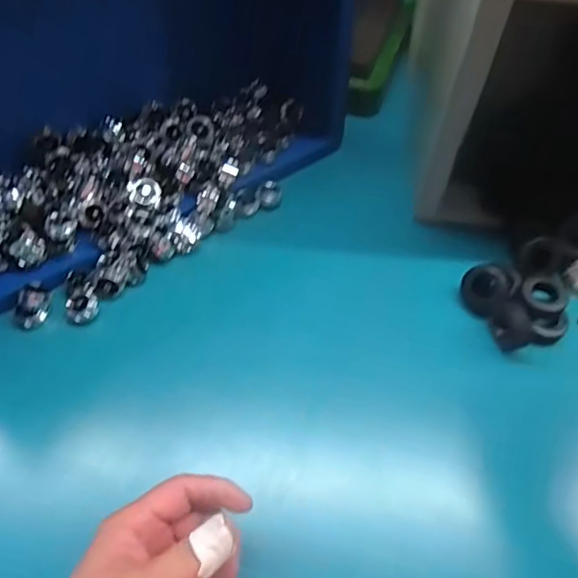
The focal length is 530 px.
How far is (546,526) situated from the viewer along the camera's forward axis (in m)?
0.485

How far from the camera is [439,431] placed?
1.839 ft

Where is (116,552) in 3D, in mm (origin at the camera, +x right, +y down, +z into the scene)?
(-89, 135, 274)

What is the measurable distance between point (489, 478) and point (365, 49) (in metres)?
0.464

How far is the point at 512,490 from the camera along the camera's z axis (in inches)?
20.22

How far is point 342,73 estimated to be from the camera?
1.641ft

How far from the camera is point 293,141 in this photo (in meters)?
0.535

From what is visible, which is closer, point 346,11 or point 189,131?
point 346,11

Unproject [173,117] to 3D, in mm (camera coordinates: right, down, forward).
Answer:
(-114, -170, 529)

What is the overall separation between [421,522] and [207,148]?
0.426 m

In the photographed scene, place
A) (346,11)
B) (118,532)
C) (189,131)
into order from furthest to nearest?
1. (189,131)
2. (346,11)
3. (118,532)

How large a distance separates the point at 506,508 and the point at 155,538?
0.364 metres

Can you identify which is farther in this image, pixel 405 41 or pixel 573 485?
pixel 405 41

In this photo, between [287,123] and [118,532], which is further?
[287,123]

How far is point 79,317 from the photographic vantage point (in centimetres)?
43.0

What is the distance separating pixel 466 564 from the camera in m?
0.506

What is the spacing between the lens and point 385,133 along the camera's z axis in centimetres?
60.2

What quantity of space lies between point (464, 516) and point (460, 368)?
146 mm

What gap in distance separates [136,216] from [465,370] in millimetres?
368

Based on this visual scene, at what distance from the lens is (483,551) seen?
504 millimetres

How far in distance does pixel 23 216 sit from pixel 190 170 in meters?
0.149

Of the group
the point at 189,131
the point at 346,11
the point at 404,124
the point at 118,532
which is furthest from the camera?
the point at 404,124

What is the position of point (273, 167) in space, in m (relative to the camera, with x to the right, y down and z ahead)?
(-0.015, -0.120, 0.527)
